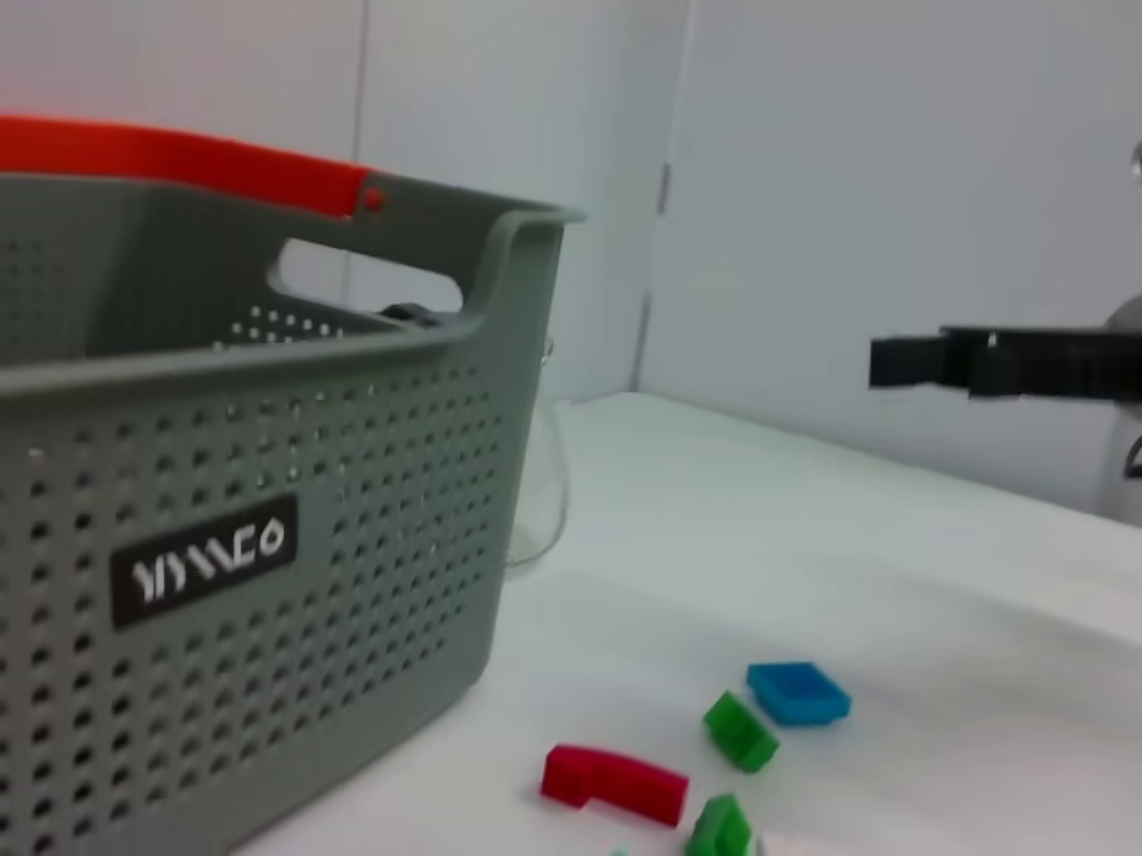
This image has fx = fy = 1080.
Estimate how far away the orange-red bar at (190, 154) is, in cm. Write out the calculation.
Actual size ≈ 2.4 cm
Edges: (187, 184), (194, 133)
Size in pixels = √((194 − 187)² + (184 − 133)²) = 51 px
Distance = focal length × actual size / size in pixels = 1080 × 2.4 / 51 = 50.8 cm
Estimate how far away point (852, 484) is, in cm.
81.4
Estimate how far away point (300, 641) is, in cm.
32.0
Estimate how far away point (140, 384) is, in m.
0.242
